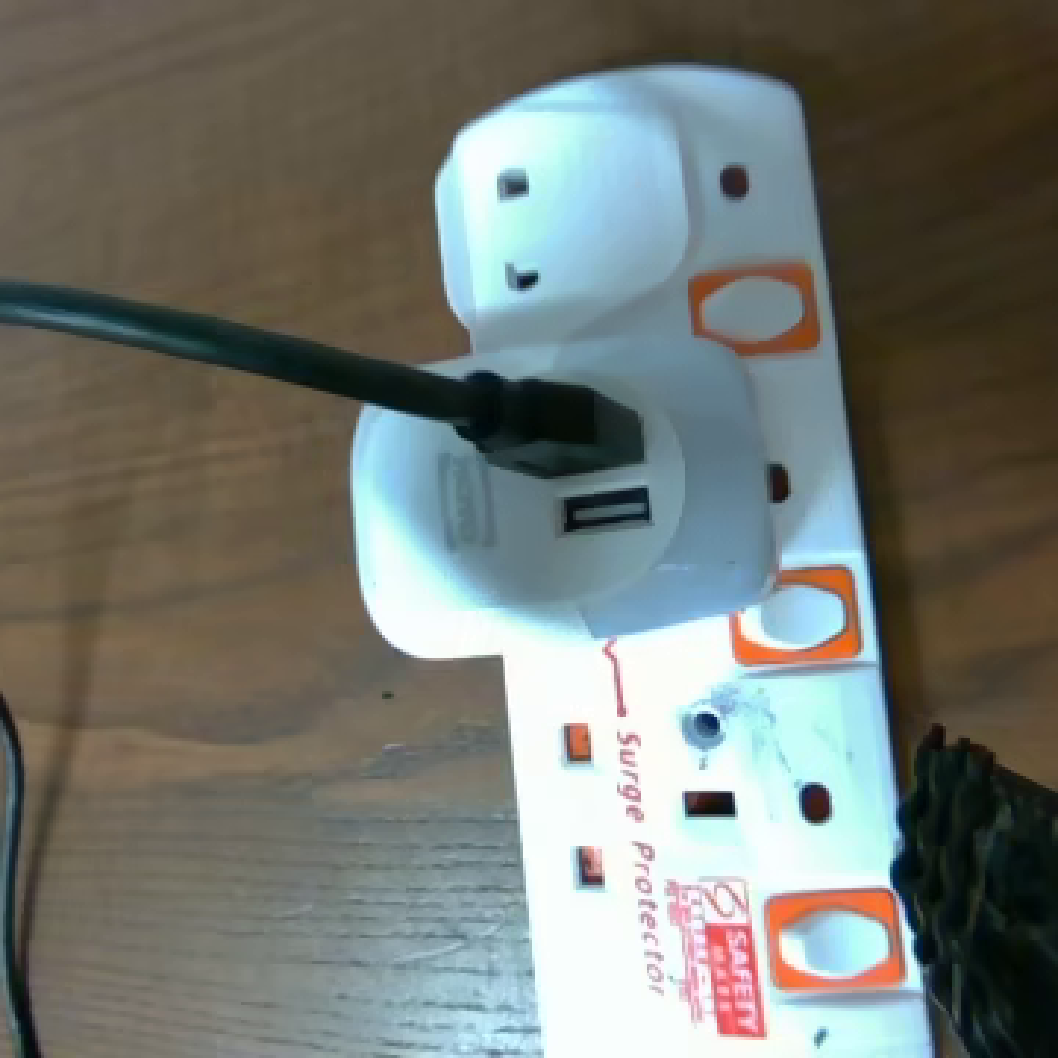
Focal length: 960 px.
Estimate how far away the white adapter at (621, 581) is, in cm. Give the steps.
Real span ≈ 8.4 cm
Edges: (374, 614), (864, 550)
Apparent span = √((864 − 374)² + (614 − 550)²) = 494 px
Distance = focal length × real span / apparent span = 960 × 8.4 / 494 = 16.3 cm
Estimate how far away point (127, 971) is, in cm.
24.7
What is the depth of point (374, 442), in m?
0.160
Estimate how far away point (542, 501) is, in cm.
14.6
